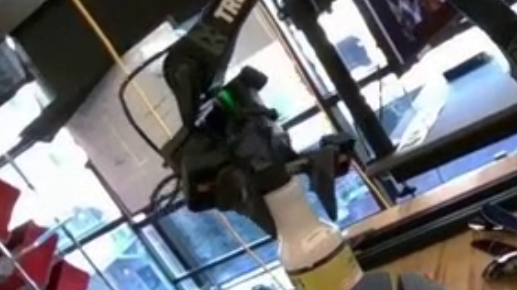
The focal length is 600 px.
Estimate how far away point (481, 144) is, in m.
1.195
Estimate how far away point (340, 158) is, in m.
0.635
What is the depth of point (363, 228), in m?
0.905
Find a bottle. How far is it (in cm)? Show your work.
Pixel: (319, 263)
Edges: (283, 263), (339, 232)
Span in the image = √((339 − 283)² + (263 − 232)²) = 64 px
Physical span ≈ 6.2 cm
Distance from the camera = focal length × physical span / span in the image = 600 × 6.2 / 64 = 58.1 cm
